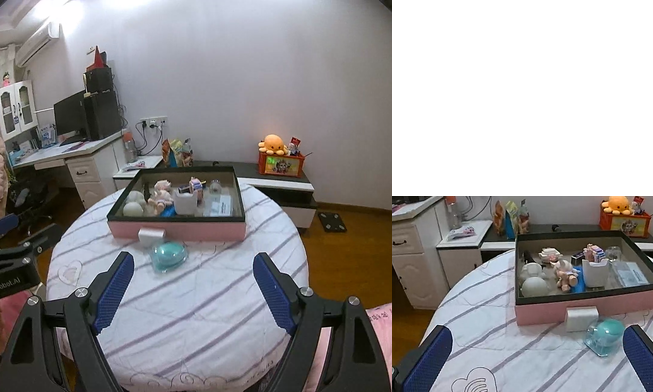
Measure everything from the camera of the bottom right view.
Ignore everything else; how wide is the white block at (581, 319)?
about 5.5 centimetres
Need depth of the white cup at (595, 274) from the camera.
about 38.2 centimetres
